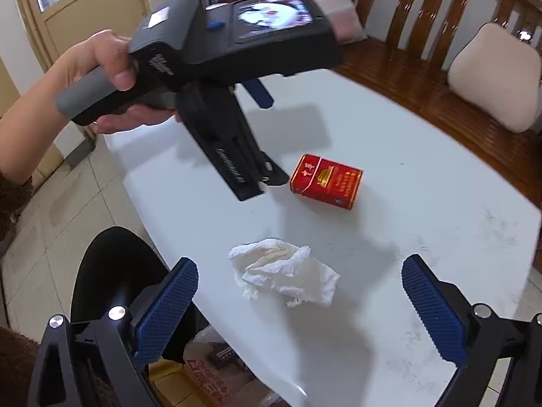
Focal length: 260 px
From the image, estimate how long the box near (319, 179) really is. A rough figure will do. 9 centimeters.
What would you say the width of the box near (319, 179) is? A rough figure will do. 6 centimeters.
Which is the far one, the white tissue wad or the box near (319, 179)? The box.
